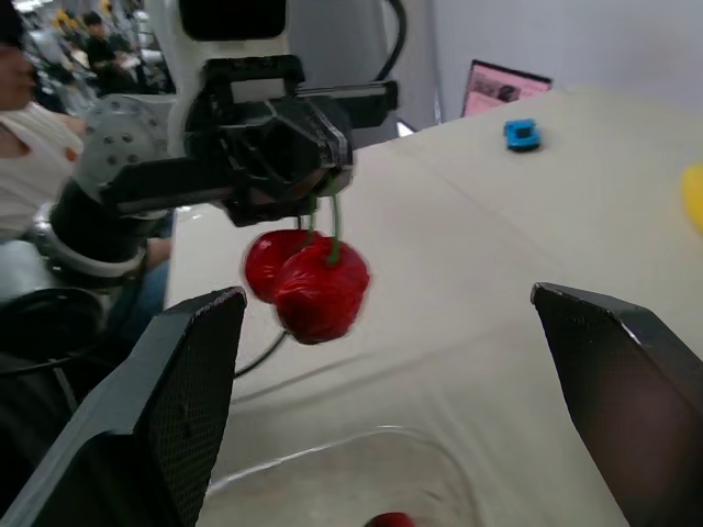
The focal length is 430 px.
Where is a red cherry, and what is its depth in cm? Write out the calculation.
Pixel: (319, 295)
Opposite edges: (285, 328), (358, 255)
Size in the image = sqrt((358 - 285)^2 + (328 - 255)^2) = 103 px
Actual size ≈ 2.8 cm
Depth = focal length * actual size / size in the image = 430 * 2.8 / 103 = 11.7 cm
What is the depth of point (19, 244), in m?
0.283
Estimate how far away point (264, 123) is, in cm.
13.6
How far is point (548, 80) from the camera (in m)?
0.848
